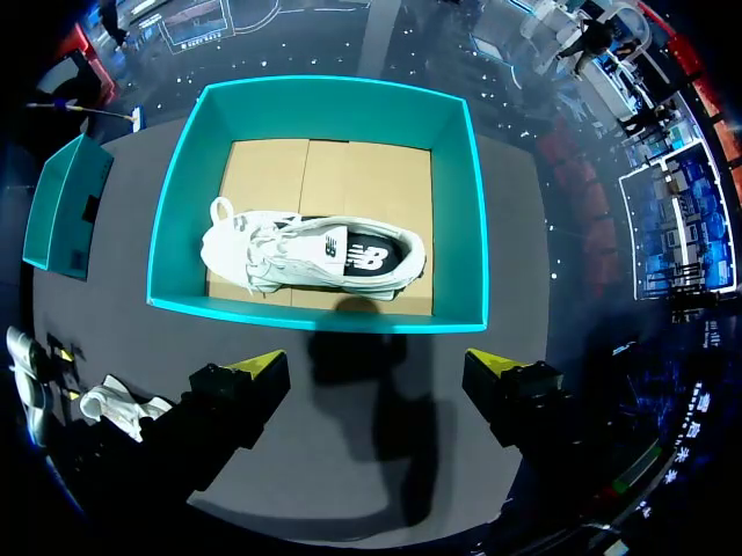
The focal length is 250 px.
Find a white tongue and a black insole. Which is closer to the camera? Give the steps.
White tongue: at (322, 246), depth ≈ 25.4 cm
Black insole: at (375, 255), depth ≈ 30.6 cm
Comparison: 25.4 < 30.6
Answer: white tongue
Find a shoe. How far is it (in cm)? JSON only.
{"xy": [263, 251], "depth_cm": 24.6}
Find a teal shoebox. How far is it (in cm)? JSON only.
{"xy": [295, 107], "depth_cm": 28.4}
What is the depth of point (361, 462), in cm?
32.0
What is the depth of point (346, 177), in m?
0.36
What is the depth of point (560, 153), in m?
0.49
